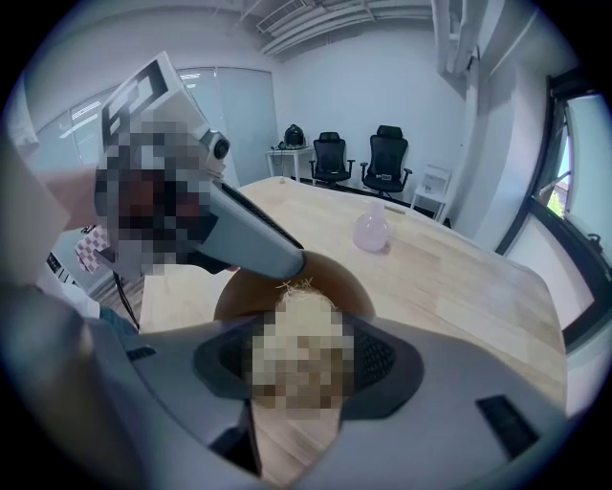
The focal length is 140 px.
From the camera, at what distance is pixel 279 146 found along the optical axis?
2.43m

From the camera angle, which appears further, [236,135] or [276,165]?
[276,165]

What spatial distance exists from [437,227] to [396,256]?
0.23 m

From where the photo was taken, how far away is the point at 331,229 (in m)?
0.37

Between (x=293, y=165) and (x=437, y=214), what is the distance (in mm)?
2588

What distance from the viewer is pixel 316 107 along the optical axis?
6.420 ft

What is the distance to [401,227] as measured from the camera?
357mm

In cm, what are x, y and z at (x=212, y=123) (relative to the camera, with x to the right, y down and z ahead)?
(-147.6, -185.3, 167.0)

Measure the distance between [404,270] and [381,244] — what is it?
7.1 cm

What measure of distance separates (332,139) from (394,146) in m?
0.97

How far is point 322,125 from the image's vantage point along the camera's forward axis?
2.09 meters

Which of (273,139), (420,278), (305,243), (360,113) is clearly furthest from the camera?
(273,139)

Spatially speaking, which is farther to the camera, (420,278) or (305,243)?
(305,243)

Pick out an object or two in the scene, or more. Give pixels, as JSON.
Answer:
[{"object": "brown bowl", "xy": [246, 293]}, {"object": "straw-coloured scrubber", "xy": [295, 295]}]

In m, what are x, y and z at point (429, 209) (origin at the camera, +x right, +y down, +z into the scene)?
(1.801, -0.460, 1.693)

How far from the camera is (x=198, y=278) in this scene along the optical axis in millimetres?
254

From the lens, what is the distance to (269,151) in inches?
99.25

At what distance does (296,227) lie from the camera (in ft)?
1.25
